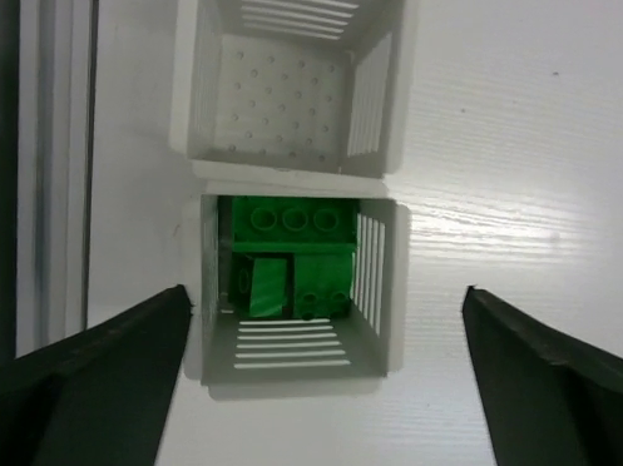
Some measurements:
Input: Range to the surface at (297, 435)? [centimeters] No need to be exact.
Output: 31
Input: Along the viewing direction, how far away is the surface at (203, 403)? [centimeters] No need to be exact.
Output: 30
Input: Is the surface at (257, 396) nearer the camera than the surface at (10, 97) is?
Output: yes
